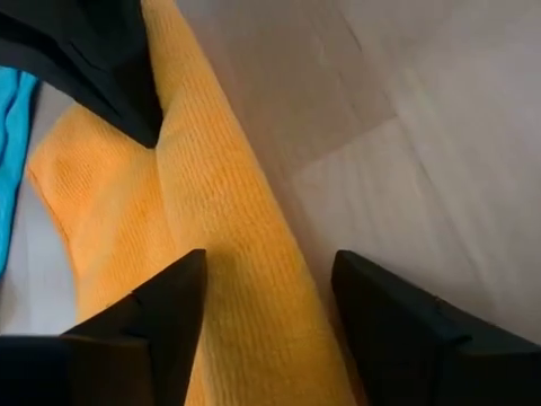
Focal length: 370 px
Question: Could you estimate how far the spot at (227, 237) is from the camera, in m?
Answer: 0.104 m

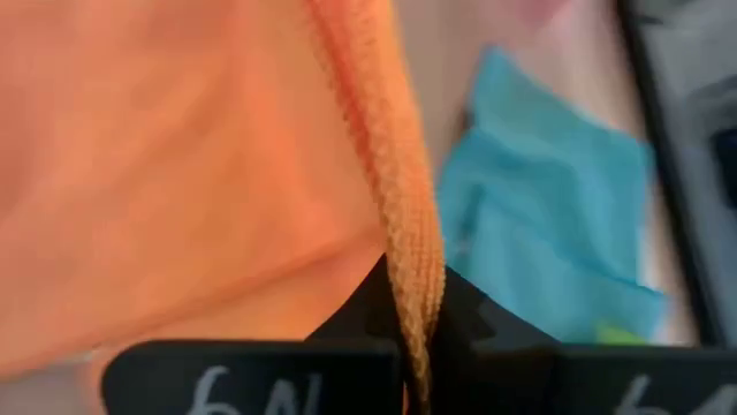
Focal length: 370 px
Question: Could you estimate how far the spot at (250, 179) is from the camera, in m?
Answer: 0.200 m

